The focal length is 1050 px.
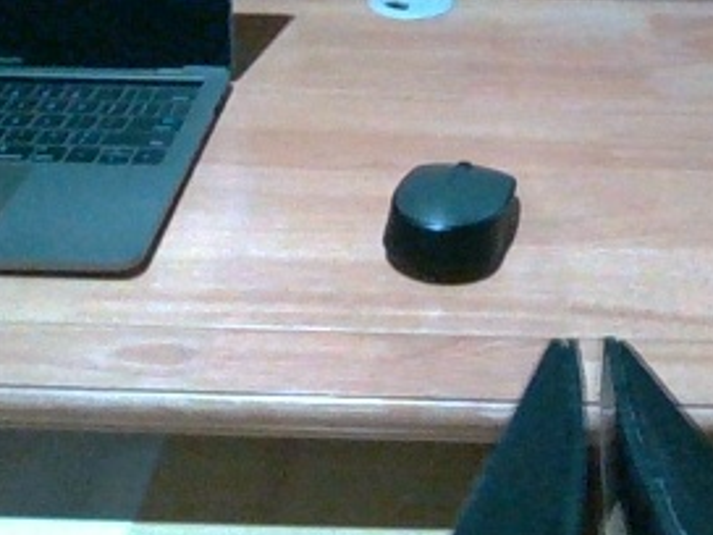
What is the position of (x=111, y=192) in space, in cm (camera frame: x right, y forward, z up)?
(-12.3, 54.4, 3.9)

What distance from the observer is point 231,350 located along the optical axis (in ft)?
1.482

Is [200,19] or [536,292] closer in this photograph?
[536,292]

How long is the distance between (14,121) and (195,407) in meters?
0.261

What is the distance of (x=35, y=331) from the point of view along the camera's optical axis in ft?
1.528

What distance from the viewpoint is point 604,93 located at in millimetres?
634

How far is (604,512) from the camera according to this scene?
89mm

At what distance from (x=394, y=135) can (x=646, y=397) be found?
1.714ft

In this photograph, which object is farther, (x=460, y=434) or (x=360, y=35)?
(x=360, y=35)

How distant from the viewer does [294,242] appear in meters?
0.516

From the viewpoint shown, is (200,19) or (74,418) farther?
(200,19)

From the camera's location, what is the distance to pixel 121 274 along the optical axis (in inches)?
19.65

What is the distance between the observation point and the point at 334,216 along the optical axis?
1.755 ft

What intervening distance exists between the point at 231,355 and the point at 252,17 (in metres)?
0.365

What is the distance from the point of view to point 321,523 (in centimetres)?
45.3

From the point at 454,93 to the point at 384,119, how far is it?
5.5 centimetres

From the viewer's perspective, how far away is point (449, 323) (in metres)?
0.461

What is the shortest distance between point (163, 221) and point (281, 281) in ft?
0.247

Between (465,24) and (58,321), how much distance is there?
37.5cm

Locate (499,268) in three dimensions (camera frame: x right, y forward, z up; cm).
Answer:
(6.8, 49.3, 0.0)

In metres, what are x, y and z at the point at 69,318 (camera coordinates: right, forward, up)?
(-0.122, 0.472, -0.020)
